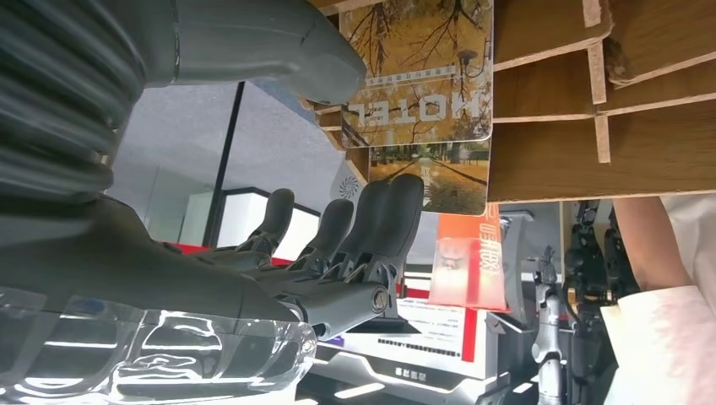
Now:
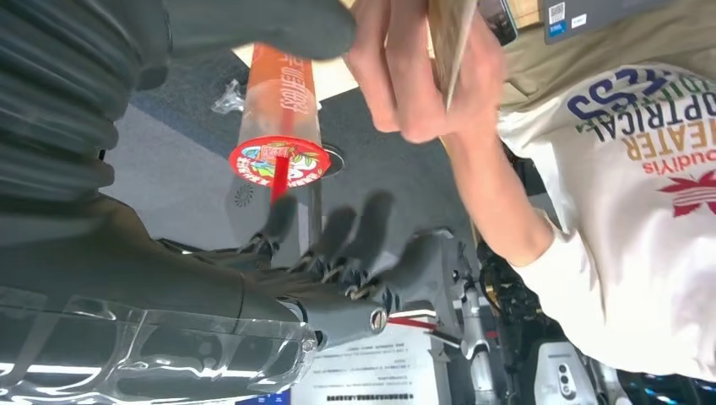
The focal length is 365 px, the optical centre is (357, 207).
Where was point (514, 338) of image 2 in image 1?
[590, 352]
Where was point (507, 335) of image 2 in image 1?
[582, 347]
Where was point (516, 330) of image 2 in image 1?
[593, 344]
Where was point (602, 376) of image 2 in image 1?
out of view
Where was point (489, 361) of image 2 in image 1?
[559, 369]
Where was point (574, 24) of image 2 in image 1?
out of view
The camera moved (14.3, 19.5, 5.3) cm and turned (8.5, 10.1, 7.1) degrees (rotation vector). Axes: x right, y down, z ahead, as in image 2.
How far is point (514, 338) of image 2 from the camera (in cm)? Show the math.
In image 1: (590, 352)
Lens distortion: small
With the camera's turn undone = (590, 352) rotated by (-8.5, -10.1, -7.1) degrees = (537, 375)
Disparity in y = 375 - 338 = 37 px
Pixels from centre = 375 - 207 = 168 px
Depth = (focal length * move down - pixels from centre * move ahead) / disparity = (365 * 19.5 - 168 * 5.3) / 37 = (7117.5 - 890.4) / 37 = 6227.1 / 37 = 168.3 cm
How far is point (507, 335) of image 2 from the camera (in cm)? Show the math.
In image 1: (582, 347)
Lens distortion: small
With the camera's turn undone = (582, 347) rotated by (-8.5, -10.1, -7.1) degrees = (530, 372)
Disparity in y = 372 - 335 = 37 px
Pixels from centre = 372 - 207 = 165 px
Depth = (focal length * move down - pixels from centre * move ahead) / disparity = (365 * 19.5 - 165 * 5.3) / 37 = (7117.5 - 874.5) / 37 = 6243 / 37 = 168.7 cm
